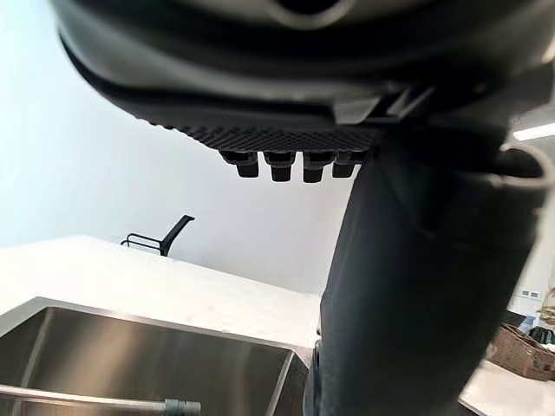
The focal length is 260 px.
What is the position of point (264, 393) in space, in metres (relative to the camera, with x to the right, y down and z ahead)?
(-0.041, 0.276, 0.413)

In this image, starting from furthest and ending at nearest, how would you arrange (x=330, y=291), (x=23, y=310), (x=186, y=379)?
1. (x=186, y=379)
2. (x=23, y=310)
3. (x=330, y=291)

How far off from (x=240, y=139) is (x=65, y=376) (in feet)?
1.375

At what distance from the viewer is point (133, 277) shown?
598 mm

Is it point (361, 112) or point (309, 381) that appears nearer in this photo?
point (361, 112)

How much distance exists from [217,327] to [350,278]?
0.465 meters

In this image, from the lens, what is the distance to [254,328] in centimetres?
52.1

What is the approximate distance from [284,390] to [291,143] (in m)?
0.459

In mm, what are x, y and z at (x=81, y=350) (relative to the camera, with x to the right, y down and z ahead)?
(-268, 167, 329)

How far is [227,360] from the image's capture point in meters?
0.402

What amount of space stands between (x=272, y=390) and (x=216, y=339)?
128 mm

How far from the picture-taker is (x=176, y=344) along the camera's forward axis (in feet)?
1.235

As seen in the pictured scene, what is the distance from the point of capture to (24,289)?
0.368 meters

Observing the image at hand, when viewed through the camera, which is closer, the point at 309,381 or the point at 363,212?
the point at 363,212

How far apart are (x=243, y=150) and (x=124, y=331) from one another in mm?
387

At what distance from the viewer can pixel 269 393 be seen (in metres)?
0.417

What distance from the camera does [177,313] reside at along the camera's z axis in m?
0.470

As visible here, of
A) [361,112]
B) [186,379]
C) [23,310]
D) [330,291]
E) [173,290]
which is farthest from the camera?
[173,290]

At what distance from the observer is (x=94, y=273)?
1.768ft

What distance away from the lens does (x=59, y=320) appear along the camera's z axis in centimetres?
32.8

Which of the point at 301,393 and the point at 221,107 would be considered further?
the point at 301,393

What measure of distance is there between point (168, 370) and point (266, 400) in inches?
6.37

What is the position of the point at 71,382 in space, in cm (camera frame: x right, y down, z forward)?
(-27.1, 20.0, 31.4)
